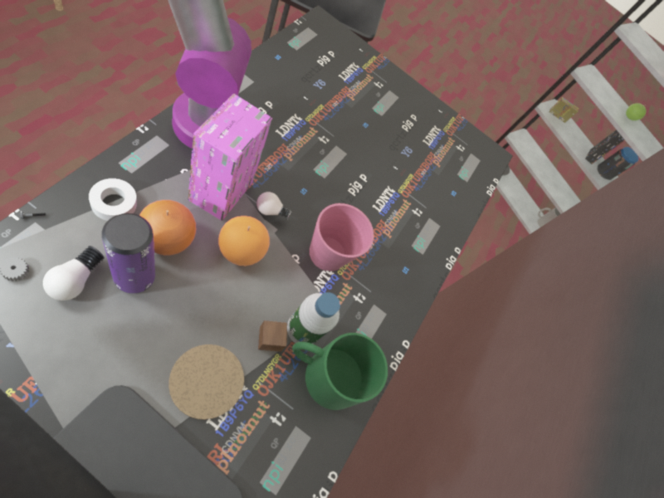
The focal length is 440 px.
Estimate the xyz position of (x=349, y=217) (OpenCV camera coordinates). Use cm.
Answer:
(2.7, -4.9, 68.8)

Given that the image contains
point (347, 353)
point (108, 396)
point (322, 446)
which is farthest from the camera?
point (347, 353)

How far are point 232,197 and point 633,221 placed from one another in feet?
2.204

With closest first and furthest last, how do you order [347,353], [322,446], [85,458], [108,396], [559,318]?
[85,458], [108,396], [322,446], [347,353], [559,318]

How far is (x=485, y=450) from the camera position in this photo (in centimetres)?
67.5

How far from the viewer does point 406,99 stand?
0.956 m

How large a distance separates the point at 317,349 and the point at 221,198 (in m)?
0.257

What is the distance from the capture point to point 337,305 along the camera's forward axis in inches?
21.88

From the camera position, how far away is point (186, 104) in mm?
715

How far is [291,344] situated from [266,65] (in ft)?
1.813

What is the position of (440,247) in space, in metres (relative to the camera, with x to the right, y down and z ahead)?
(0.200, -0.002, 0.806)

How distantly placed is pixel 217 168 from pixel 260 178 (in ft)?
0.543

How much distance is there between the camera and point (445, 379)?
97.8 centimetres

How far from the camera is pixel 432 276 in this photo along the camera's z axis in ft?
2.529

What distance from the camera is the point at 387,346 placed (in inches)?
26.94

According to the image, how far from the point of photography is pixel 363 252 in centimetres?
64.2

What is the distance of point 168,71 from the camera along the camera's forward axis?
6.240 ft

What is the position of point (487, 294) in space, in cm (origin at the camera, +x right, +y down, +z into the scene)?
(39.3, 11.4, 110.4)

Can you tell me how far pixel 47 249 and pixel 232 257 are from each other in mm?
241

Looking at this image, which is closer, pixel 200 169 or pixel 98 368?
pixel 98 368

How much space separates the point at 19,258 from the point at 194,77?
326 millimetres

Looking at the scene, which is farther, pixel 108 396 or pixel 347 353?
pixel 347 353
